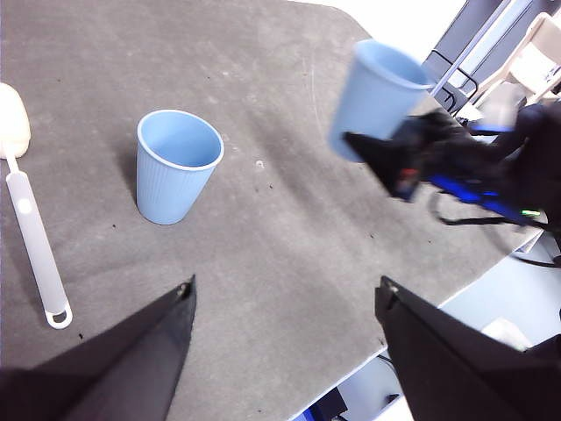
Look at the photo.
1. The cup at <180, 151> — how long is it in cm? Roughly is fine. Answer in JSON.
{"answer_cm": 12}
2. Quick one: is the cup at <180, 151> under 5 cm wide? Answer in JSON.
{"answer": false}
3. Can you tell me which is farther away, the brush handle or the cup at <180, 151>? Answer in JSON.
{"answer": "cup"}
